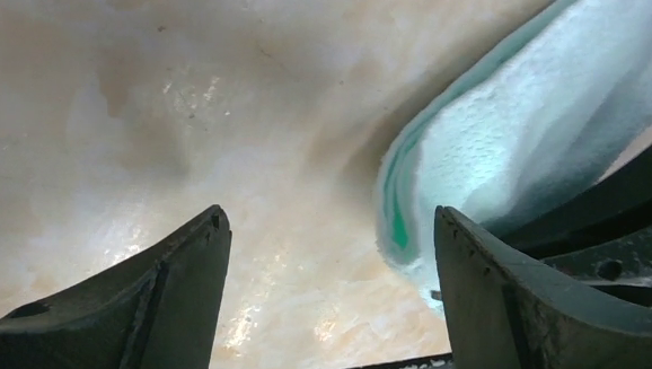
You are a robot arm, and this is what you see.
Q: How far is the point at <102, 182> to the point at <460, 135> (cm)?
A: That's roughly 13.2 centimetres.
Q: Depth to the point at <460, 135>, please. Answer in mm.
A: About 195 millimetres from the camera.
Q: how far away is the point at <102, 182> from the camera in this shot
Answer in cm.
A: Looks like 14.5 centimetres.
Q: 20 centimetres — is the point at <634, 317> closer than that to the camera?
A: Yes.
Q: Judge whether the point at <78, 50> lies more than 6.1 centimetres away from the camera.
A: Yes.
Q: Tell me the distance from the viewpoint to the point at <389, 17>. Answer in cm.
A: 15.8 centimetres from the camera.
